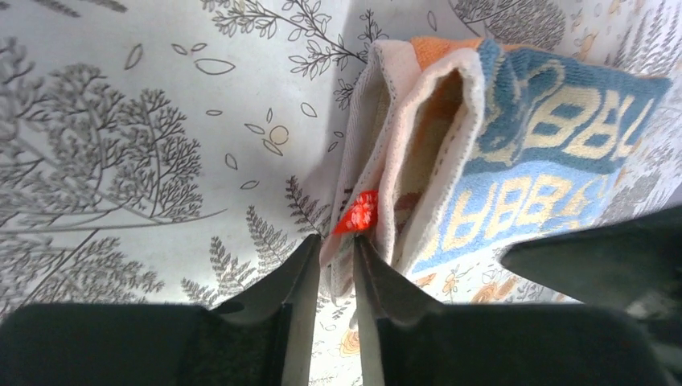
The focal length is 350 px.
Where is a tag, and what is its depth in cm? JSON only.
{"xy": [358, 215], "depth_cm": 13.1}
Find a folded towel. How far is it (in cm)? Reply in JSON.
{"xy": [531, 185], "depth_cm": 22.1}
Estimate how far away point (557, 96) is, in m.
0.167
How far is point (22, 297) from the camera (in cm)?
10.4
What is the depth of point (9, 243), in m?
0.095
